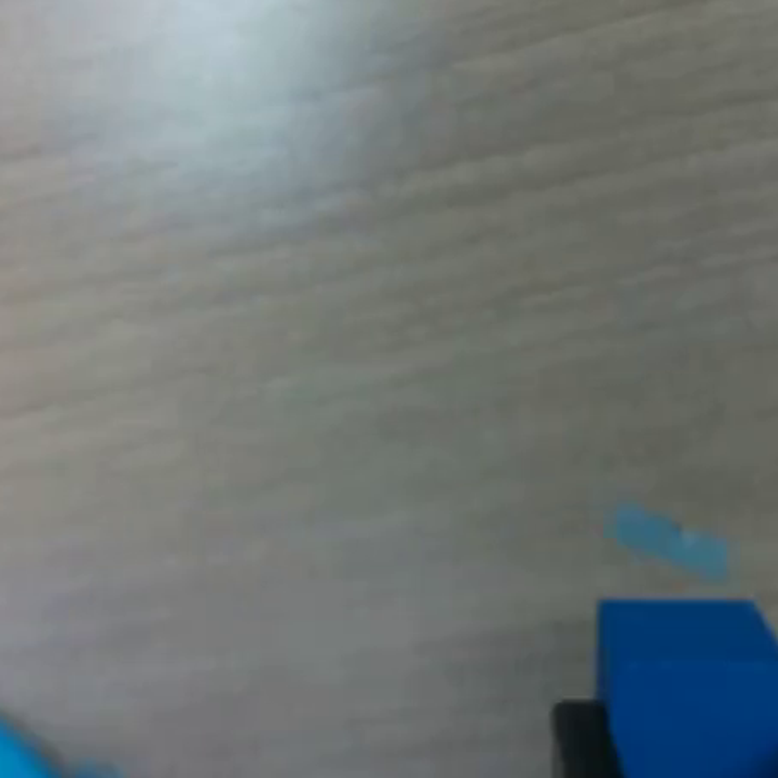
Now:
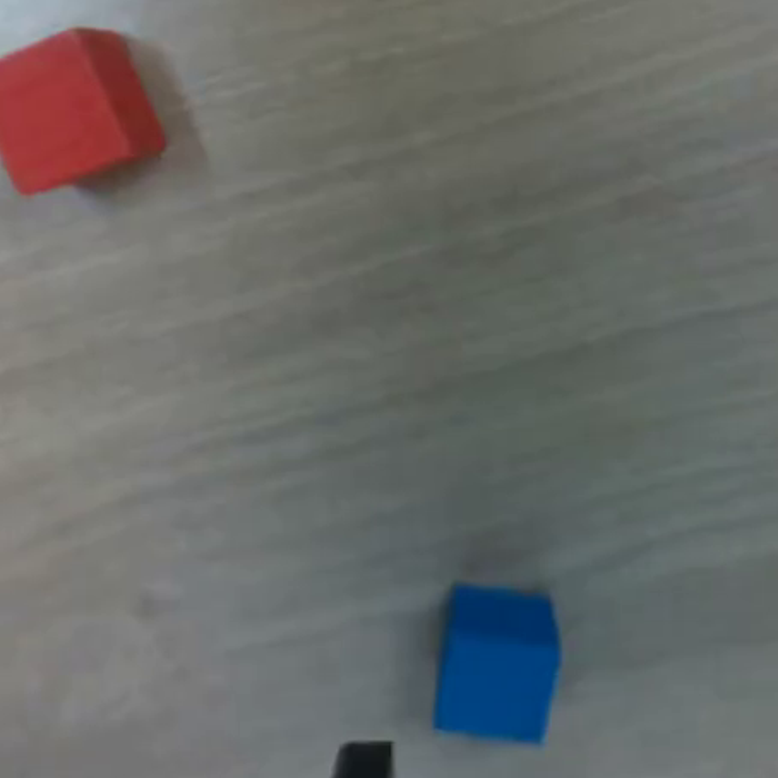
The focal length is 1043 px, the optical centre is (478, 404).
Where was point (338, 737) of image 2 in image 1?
out of view
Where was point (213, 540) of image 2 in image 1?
out of view
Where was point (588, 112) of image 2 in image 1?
out of view
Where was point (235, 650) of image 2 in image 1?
out of view
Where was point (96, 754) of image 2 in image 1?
out of view
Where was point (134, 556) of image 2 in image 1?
out of view
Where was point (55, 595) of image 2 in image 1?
out of view
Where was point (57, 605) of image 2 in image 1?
out of view
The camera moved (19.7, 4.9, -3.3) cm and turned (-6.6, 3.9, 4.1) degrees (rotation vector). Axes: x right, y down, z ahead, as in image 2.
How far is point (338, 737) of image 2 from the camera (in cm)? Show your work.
Same point in image 1: out of view, so can't triangulate
Depth: about 27.2 cm
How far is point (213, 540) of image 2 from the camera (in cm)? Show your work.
Same point in image 1: out of view, so can't triangulate
Depth: about 25.7 cm
